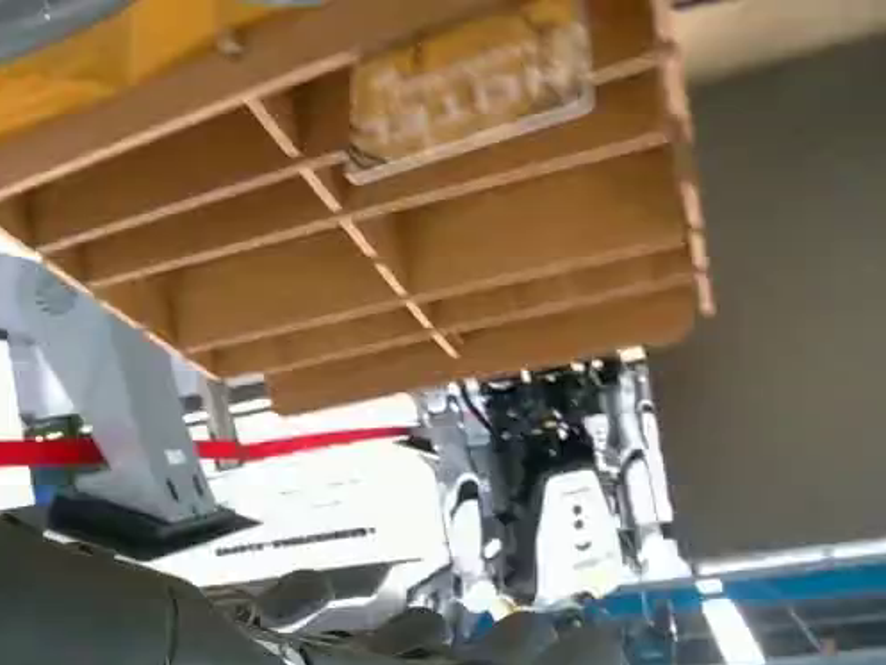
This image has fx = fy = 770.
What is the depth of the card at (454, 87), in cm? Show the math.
Real size ≈ 5.5 cm
Edge pixels: (347, 121), (591, 46)
Size in the image = √((591 - 347)² + (121 - 46)²) = 255 px
Depth = focal length · real size / size in the image = 770 · 5.5 / 255 = 16.6 cm
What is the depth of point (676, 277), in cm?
27.5
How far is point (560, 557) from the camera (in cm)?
212.0
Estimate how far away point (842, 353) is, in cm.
31.3
